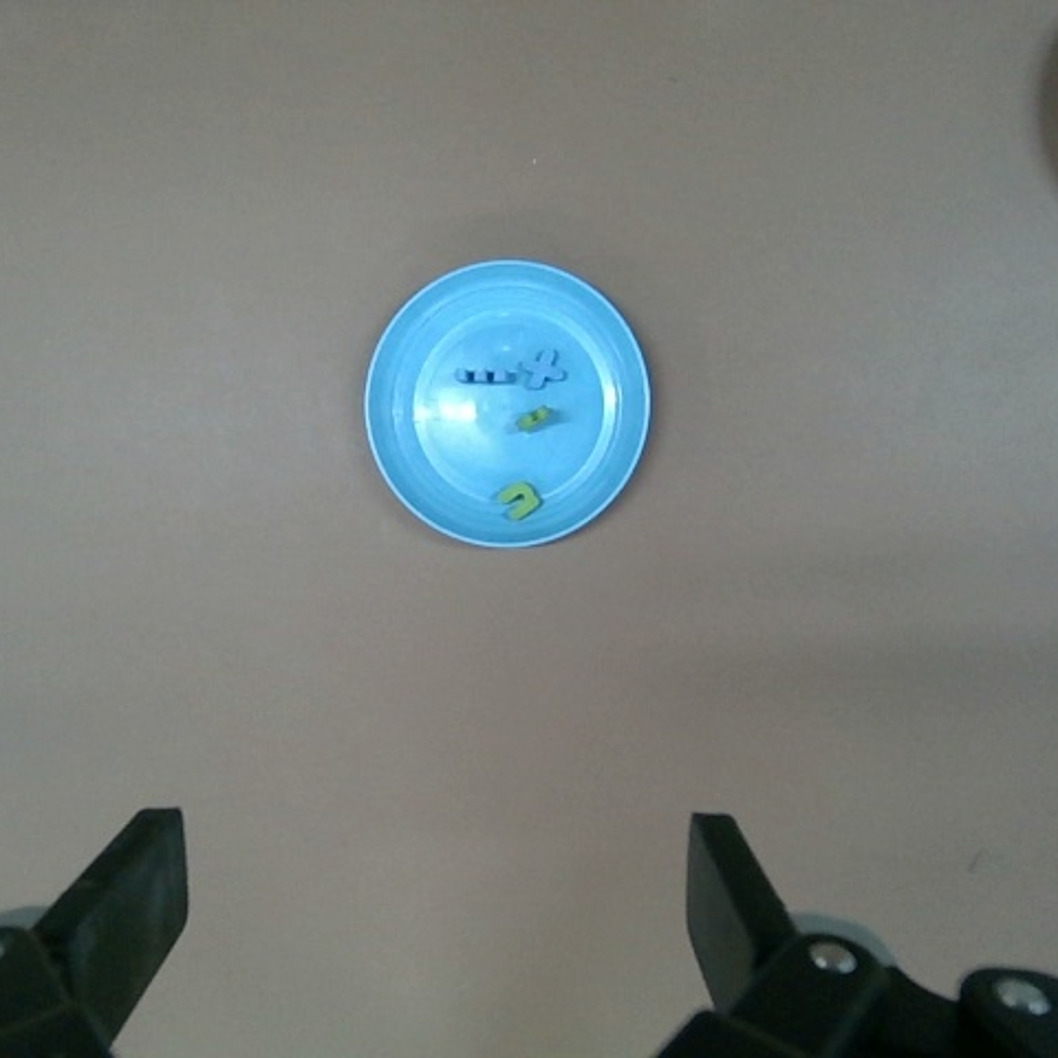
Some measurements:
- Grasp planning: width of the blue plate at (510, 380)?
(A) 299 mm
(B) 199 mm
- B
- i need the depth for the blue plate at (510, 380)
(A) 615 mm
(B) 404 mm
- A
